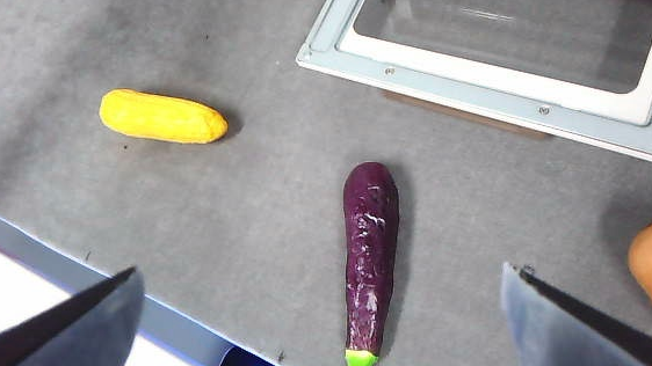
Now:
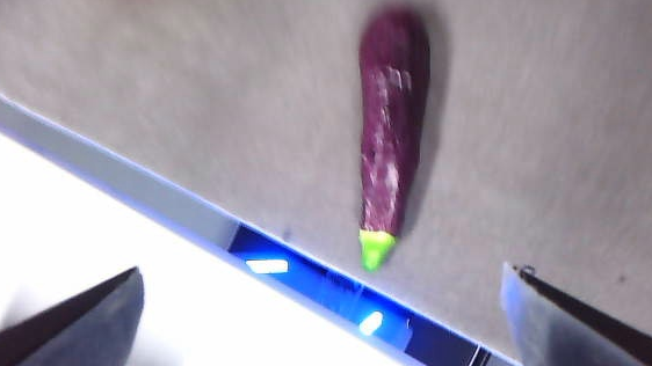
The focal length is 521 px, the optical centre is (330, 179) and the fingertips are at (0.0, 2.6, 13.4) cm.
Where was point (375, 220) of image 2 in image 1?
[358, 340]
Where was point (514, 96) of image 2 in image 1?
[465, 236]
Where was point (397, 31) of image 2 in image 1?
[373, 179]
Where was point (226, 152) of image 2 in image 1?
[230, 283]
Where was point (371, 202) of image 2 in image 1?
[356, 324]
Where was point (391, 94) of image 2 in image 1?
[369, 232]
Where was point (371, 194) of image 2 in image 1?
[355, 317]
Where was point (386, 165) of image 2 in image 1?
[367, 292]
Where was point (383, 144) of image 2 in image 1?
[364, 275]
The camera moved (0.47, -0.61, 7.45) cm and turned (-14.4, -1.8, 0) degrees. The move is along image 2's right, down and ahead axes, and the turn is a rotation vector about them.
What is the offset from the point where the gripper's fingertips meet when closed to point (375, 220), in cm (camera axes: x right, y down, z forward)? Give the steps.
In image 1: (358, 340)
Lens distortion: small
Corrected for the turn = (358, 340) rotated by (14.4, 1.8, 0) degrees = (373, 204)
Disparity in y = 204 - 220 = -16 px
Pixels from centre = 204 - 179 = 25 px
Depth = (focal length * move down - pixels from centre * move ahead) / disparity = (521 * (-0.61) - 25 * 7.45) / (-16) = (-317.81 - 186.25) / (-16) = -504.06 / (-16) = 31.5 cm
Right of the camera = (x - centre x) * depth / focal length = (375 - 330) * 31.5 / 521 = 2.7 cm
Down from the camera = (y - centre y) * depth / focal length = (220 - 179) * 31.5 / 521 = 2.5 cm
Offset = (right, down, depth) - fingertips = (2.7, 2.5, 31.5) - (0.0, 2.6, 13.4) = (2.7, -0.1, 18.1) cm
Between the fingers? no
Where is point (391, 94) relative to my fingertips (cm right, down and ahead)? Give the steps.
In image 1: (369, 232)
Lens distortion: small
Corrected for the turn = (369, 232) rotated by (14.4, 1.8, 0) degrees = (386, 100)
Disparity in y = 100 - 94 = 6 px, too small to triangulate
Depth by eye ~ 30.9 cm
Right of the camera = (x - centre x) * depth / focal length = (391 - 330) * 30.9 / 521 = 3.6 cm
Down from the camera = (y - centre y) * depth / focal length = (94 - 179) * 30.9 / 521 = -5.0 cm
Offset = (right, down, depth) - fingertips = (3.6, -5.0, 30.9) - (0.0, 2.6, 13.4) = (3.6, -7.6, 17.5) cm
Between the fingers? no
